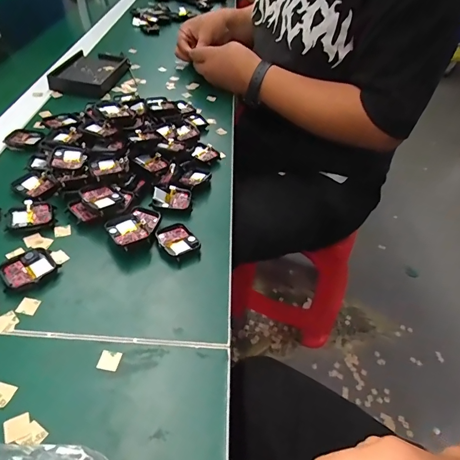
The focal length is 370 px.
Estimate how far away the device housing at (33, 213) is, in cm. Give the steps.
Endpoints: (7, 215), (54, 215)
Physical size ≈ 4.9 cm
Size in the image = 54 − 7 = 47 px
Depth = focal length × physical size ÷ size in the image = 370 × 4.9 ÷ 47 = 38.6 cm
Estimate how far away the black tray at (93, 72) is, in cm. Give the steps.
Endpoints: (49, 88), (129, 62)
Physical size ≈ 15.0 cm
Size in the image = √((129 − 49)² + (88 − 62)²) = 84 px
Depth = focal length × physical size ÷ size in the image = 370 × 15.0 ÷ 84 = 66.1 cm
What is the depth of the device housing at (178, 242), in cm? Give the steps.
Endpoints: (160, 247), (193, 234)
Physical size ≈ 3.7 cm
Size in the image = √((193 − 160)² + (247 − 234)²) = 35 px
Depth = focal length × physical size ÷ size in the image = 370 × 3.7 ÷ 35 = 39.1 cm
